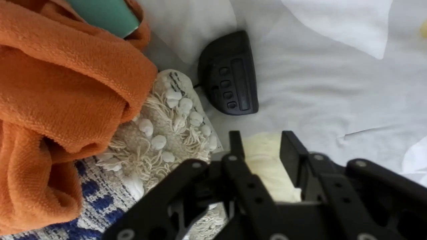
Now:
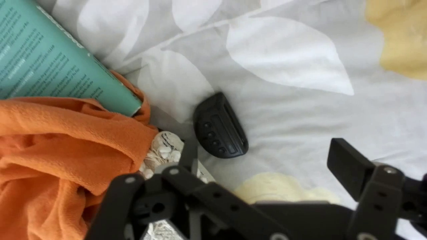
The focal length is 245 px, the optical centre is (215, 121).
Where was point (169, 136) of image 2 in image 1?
[180, 77]
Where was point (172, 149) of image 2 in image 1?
[183, 96]
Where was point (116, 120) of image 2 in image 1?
[106, 40]
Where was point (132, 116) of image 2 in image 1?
[124, 38]
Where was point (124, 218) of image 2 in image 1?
on the gripper
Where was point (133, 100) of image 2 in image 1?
[129, 15]
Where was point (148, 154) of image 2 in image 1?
[148, 99]
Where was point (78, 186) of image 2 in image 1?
[42, 138]
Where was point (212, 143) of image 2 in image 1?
[222, 94]
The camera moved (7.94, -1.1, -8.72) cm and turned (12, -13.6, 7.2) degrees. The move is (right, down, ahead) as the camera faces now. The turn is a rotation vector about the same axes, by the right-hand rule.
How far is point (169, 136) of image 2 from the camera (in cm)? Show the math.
In image 1: (180, 77)
Lens distortion: small
With the camera's turn undone = (180, 77) rotated by (-12, 13.6, -7.2) degrees = (237, 130)
Parallax in x = 237 - 169 = 68 px
Pixels from centre = 237 - 215 = 22 px
Depth = (focal length * move right - pixels from centre * move ahead) / parallax = (245 * 7.94 - 22 * (-8.72)) / 68 = (1945.3 - (-191.84)) / 68 = 2137.14 / 68 = 31.4 cm
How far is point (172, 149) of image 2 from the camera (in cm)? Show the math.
In image 1: (183, 96)
Lens distortion: small
With the camera's turn undone = (183, 96) rotated by (-12, 13.6, -7.2) degrees = (242, 148)
Parallax in x = 242 - 172 = 70 px
Pixels from centre = 242 - 215 = 27 px
Depth = (focal length * move right - pixels from centre * move ahead) / parallax = (245 * 7.94 - 27 * (-8.72)) / 70 = (1945.3 - (-235.44)) / 70 = 2180.74 / 70 = 31.2 cm
